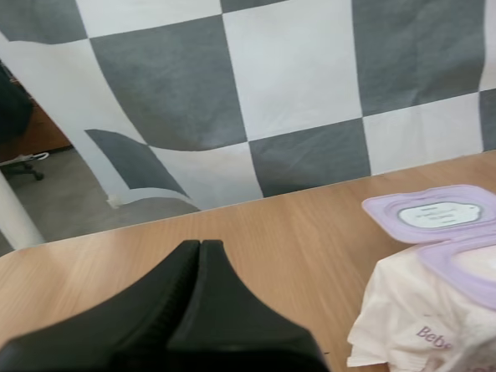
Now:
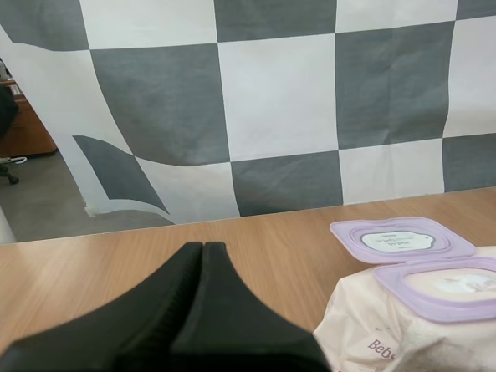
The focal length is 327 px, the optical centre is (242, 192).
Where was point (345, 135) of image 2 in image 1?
[368, 100]
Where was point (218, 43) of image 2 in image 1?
[223, 14]
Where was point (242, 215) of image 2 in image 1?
[265, 195]
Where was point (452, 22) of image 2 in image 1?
out of view
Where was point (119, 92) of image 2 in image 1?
[124, 80]
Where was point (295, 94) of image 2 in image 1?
[311, 60]
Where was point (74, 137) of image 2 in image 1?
[86, 131]
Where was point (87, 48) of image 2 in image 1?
[85, 36]
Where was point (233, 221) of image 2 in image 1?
[257, 203]
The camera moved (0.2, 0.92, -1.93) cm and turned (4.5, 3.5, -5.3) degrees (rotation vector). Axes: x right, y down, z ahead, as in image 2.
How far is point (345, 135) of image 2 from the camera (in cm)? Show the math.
Same point in image 1: (368, 100)
Lens distortion: small
With the camera's turn undone = (368, 100) rotated by (-4.5, -3.5, 5.3) degrees = (350, 139)
Shift in x = 350 - 345 = 5 px, too small to triangulate
Depth by eye ≈ 45.8 cm
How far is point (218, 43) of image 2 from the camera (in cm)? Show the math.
Same point in image 1: (223, 14)
Lens distortion: small
With the camera's turn undone = (223, 14) rotated by (-4.5, -3.5, 5.3) degrees = (219, 44)
Shift in x = 219 - 218 = 1 px, too small to triangulate
Depth by eye ≈ 40.8 cm
